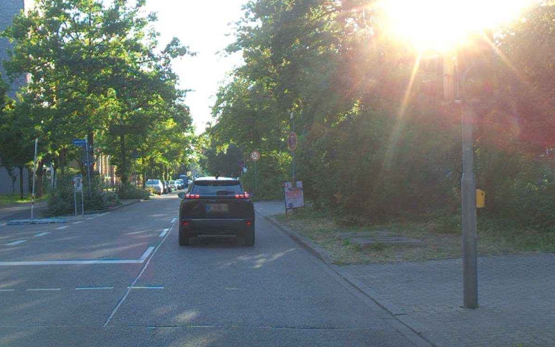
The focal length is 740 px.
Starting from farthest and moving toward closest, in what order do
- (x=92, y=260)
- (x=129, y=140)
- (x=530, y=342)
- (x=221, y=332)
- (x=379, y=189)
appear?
(x=129, y=140) > (x=379, y=189) > (x=92, y=260) > (x=221, y=332) > (x=530, y=342)

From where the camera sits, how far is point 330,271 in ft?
41.6

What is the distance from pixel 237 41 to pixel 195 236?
1346 inches

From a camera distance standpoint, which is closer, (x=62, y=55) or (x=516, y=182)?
(x=516, y=182)

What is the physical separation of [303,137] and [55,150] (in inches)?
1251

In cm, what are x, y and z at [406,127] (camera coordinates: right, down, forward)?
(302, -102, 1756)

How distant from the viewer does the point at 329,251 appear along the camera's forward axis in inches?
597

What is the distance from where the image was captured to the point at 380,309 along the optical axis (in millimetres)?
9157

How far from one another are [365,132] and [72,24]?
21555 mm

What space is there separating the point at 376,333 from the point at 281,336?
1.06m

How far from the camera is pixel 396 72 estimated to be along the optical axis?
19440 mm

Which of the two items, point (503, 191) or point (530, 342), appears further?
point (503, 191)

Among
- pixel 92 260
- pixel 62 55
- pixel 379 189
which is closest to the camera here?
pixel 92 260

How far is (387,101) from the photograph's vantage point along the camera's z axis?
1830 cm

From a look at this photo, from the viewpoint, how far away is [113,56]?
141 feet

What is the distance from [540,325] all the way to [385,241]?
24.3 feet

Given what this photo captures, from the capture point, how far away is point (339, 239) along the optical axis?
17220 mm

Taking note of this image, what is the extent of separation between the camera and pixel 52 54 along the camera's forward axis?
3661 cm

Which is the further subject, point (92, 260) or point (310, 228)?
point (310, 228)

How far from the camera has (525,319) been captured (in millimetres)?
7931

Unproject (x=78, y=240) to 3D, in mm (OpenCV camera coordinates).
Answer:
(-5171, 1662, 18962)

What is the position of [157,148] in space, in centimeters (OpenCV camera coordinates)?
(-1154, -228, 7059)

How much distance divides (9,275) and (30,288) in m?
1.69
